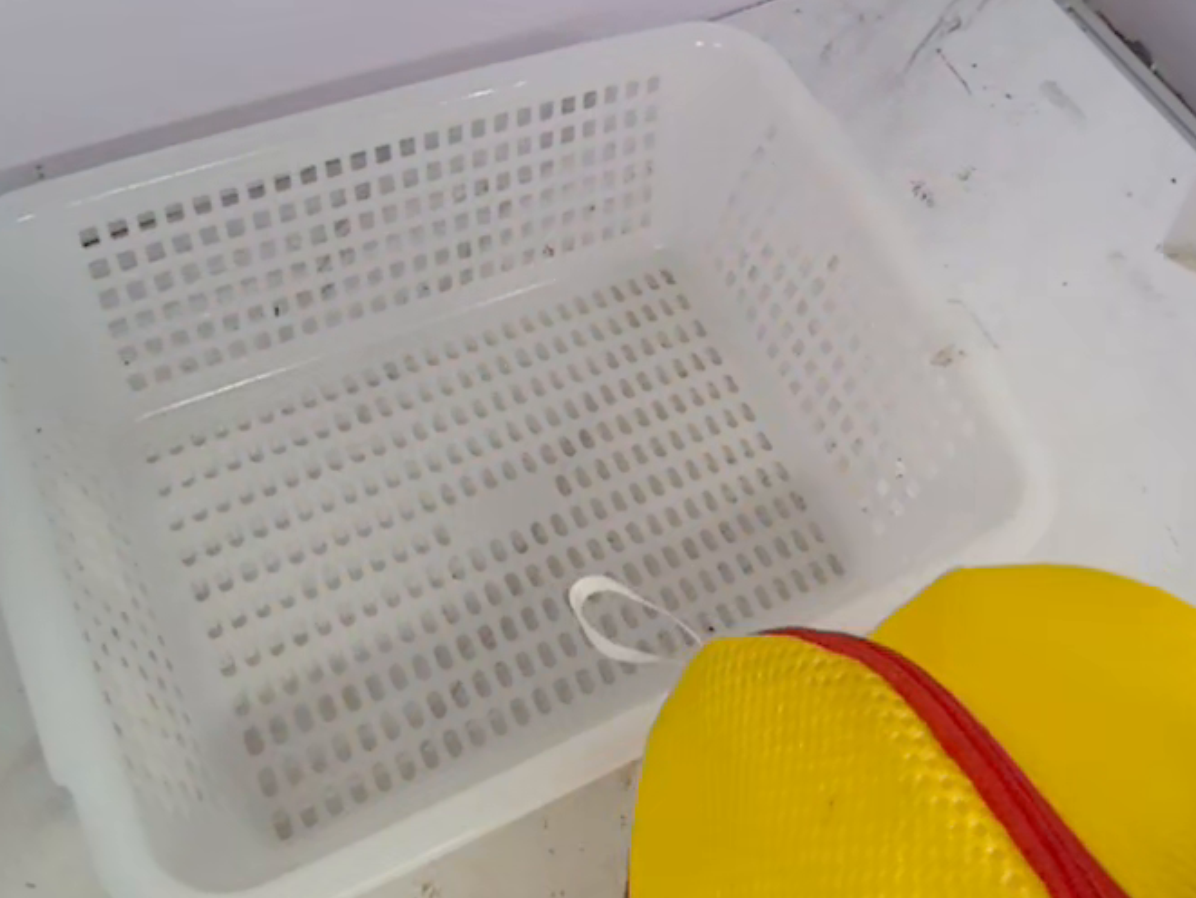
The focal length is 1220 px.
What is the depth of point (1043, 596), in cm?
25.3
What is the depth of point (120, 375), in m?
0.496
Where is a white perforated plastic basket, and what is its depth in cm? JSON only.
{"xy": [393, 361], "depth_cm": 55.3}
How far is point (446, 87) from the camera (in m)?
0.503
